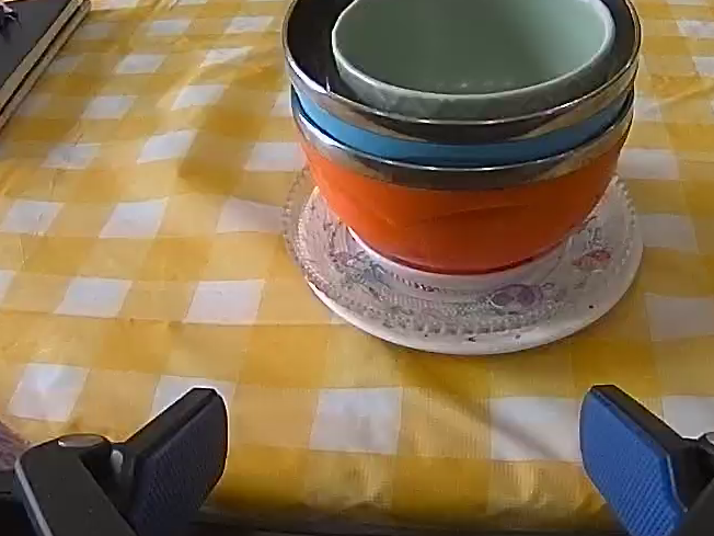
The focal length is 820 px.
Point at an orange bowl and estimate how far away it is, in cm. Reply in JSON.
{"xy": [438, 230], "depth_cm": 27.2}
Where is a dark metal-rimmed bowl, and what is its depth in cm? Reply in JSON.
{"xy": [310, 22], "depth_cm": 29.1}
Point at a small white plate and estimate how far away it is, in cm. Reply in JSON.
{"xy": [529, 305], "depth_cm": 30.2}
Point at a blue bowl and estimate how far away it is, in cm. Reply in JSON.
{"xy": [407, 151], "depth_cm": 25.1}
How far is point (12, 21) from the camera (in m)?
0.542
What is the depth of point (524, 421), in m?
0.277
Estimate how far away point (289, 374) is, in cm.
29.9
